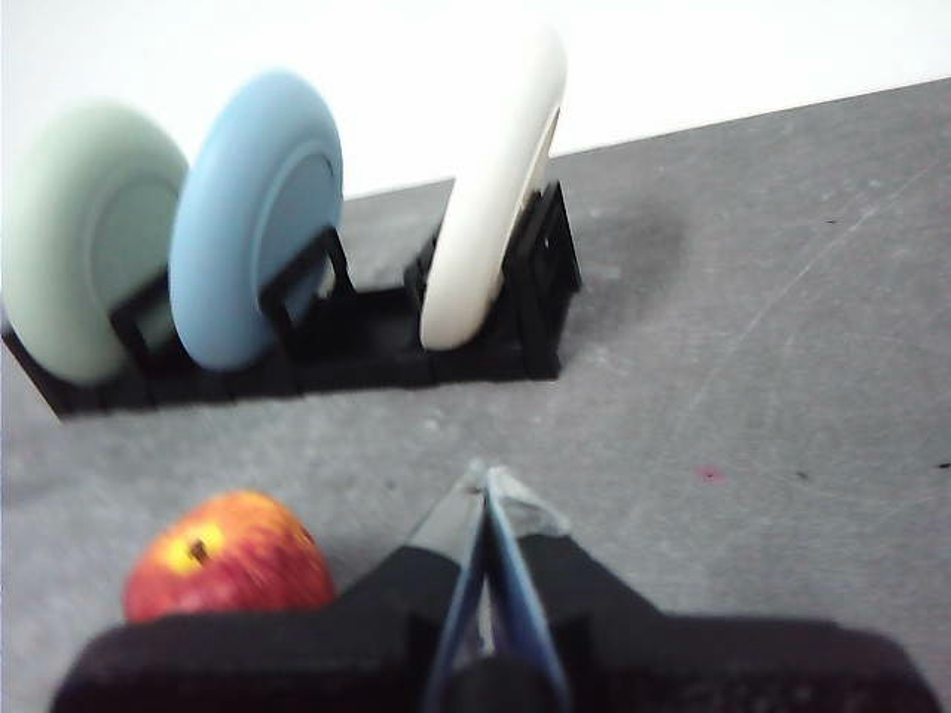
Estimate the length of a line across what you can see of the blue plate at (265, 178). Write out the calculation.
True size ≈ 17.0 cm
Edges: (187, 351), (316, 94)
Apparent size = √((316 − 187)² + (351 − 94)²) = 288 px
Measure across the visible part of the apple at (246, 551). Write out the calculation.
True size ≈ 6.6 cm
Edges: (139, 560), (315, 546)
Apparent size = √((315 − 139)² + (560 − 546)²) = 177 px
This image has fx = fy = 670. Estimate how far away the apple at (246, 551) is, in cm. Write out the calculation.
Depth = focal length × true size / apparent size = 670 × 6.6 / 177 = 25.0 cm
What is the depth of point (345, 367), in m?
0.432
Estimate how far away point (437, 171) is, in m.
0.804
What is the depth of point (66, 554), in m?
0.374
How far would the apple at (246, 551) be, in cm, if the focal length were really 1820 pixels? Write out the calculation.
Depth = focal length × true size / apparent size = 1820 × 6.6 / 177 = 67.9 cm
